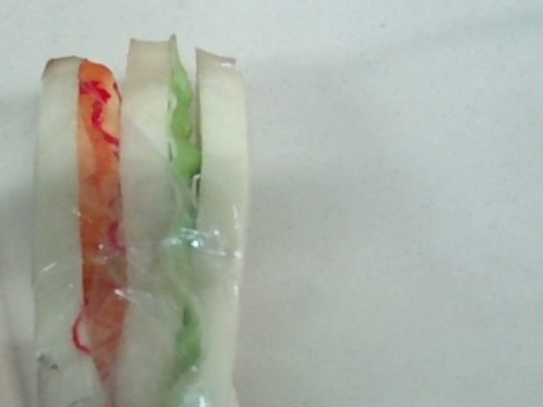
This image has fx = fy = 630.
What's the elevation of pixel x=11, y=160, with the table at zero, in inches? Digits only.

0.0

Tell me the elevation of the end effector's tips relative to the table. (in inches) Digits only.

2.9

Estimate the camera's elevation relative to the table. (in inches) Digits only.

8.7

